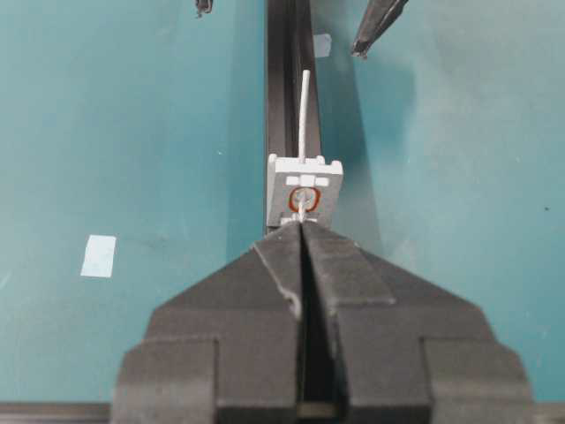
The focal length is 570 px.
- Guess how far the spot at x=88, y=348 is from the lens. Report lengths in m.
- It's about 0.188 m away.
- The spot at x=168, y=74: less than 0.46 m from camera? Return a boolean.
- True
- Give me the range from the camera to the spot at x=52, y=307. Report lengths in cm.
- 19.6 cm, roughly.
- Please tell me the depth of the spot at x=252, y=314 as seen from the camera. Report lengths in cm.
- Estimated at 7.9 cm.
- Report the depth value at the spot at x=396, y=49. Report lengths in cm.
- It's 29.7 cm away.
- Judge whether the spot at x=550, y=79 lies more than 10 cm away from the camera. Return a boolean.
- True
